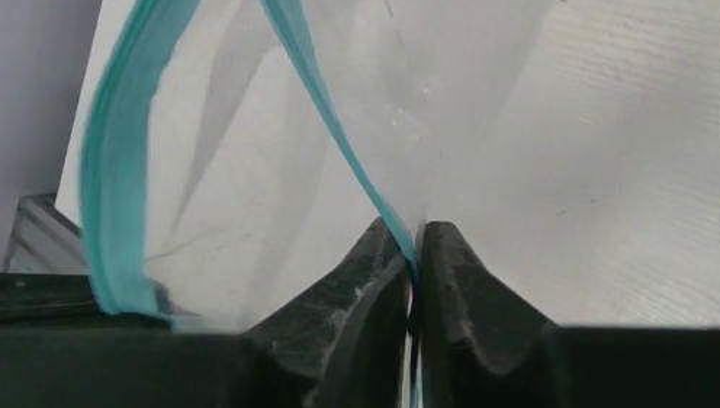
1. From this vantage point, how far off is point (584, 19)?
Around 31.4 centimetres.
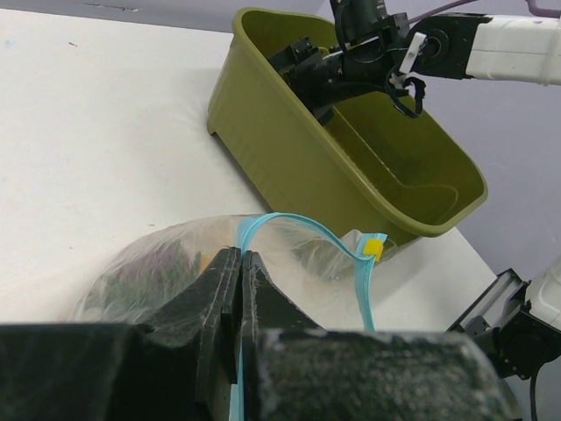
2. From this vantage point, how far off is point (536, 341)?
Around 47.7 centimetres.
